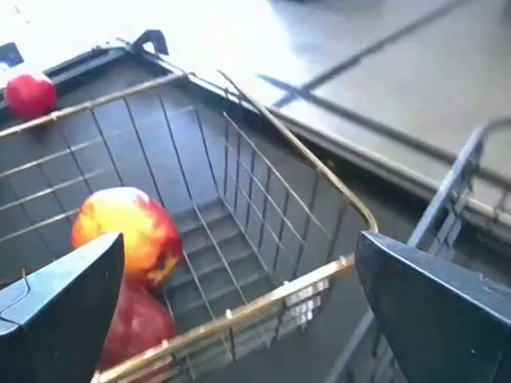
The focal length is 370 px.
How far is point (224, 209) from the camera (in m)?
0.391
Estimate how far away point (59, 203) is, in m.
0.422
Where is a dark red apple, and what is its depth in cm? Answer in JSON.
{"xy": [31, 95], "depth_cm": 50.3}
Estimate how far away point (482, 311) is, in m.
0.064
